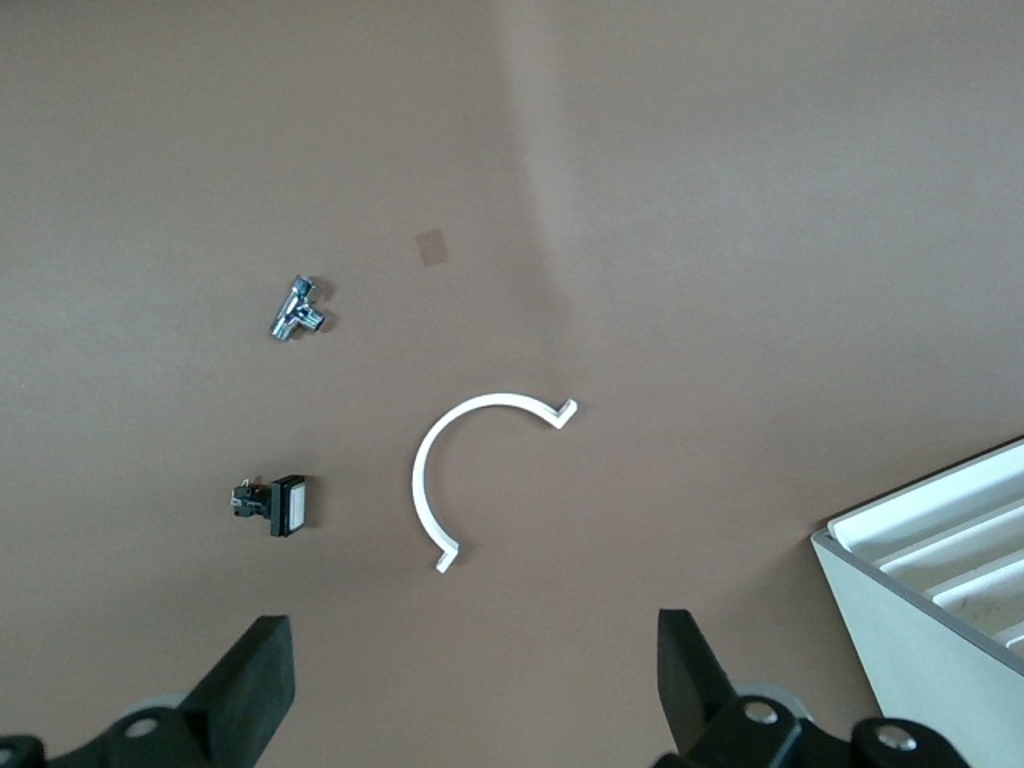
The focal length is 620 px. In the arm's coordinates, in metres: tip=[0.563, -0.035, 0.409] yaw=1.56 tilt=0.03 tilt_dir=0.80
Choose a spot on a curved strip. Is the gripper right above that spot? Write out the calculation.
Curved strip: pixel (517, 400)
Spot straight below the gripper: (496, 409)
Offset right in the image ≈ 0.020 m
Offset up in the image ≈ 0.008 m
Image right, in the arm's axes = (cos(yaw), sin(yaw)) = (cos(1.56), sin(1.56)) = (0.011, 1.000)
Image up, in the arm's axes = (-sin(yaw), cos(yaw)) = (-1.000, 0.011)
Move = offset right * image right + offset up * image up = 0.020 * (0.011, 1.000) + 0.008 * (-1.000, 0.011) = (-0.008, 0.020) m
Target = tip + move = (0.563, -0.035) + (-0.008, 0.020) = (0.555, -0.015) m
Distance to move = sqrt((-0.008)^2 + 0.020^2) = 0.022 m
Lined up (within 0.02 m)? 0.022 >= 0.02, so no
